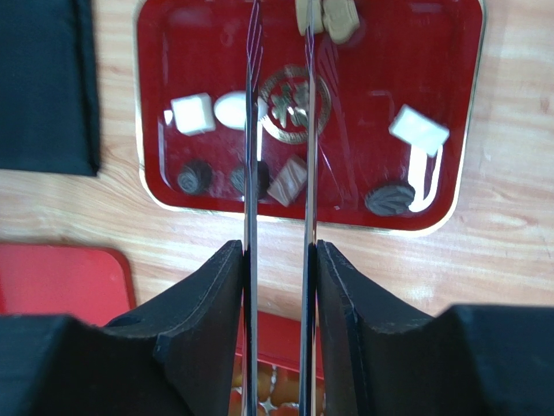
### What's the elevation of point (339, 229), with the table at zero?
0.000 m

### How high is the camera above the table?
0.286 m

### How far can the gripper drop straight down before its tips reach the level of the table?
0.150 m

